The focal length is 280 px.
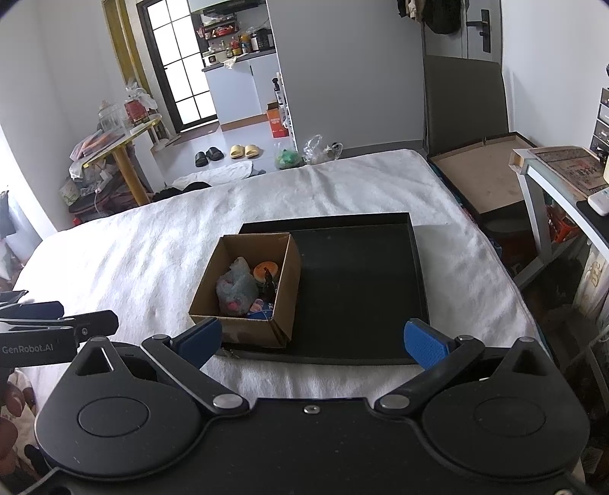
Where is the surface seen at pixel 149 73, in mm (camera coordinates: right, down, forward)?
(-1838, -1988, 2336)

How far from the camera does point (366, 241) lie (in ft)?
1.91

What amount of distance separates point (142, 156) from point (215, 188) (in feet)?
3.90

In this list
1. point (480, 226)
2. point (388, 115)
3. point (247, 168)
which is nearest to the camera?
point (480, 226)

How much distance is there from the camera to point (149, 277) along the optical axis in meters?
0.62

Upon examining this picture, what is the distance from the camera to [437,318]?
42.7cm

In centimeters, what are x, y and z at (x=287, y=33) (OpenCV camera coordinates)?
(-13.4, -117.3, 120.6)

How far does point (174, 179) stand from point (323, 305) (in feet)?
6.61

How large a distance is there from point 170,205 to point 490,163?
1036mm

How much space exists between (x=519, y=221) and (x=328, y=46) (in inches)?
52.65

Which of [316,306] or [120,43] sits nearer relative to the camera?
[316,306]

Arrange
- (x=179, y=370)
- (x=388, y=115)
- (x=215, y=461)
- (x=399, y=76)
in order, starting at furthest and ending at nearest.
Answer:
(x=388, y=115)
(x=399, y=76)
(x=179, y=370)
(x=215, y=461)

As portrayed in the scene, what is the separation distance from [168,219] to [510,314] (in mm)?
922

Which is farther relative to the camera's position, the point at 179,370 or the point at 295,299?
the point at 295,299

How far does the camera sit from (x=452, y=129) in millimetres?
808

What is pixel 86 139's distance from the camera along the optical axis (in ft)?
3.09

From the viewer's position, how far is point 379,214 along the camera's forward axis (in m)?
0.59

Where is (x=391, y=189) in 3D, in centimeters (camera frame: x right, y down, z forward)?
(20.4, -15.8, 70.8)

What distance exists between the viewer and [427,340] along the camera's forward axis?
3.99 inches

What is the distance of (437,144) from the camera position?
2.715ft

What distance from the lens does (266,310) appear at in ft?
1.50

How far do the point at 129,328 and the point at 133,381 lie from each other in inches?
23.42

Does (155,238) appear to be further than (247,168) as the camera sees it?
No
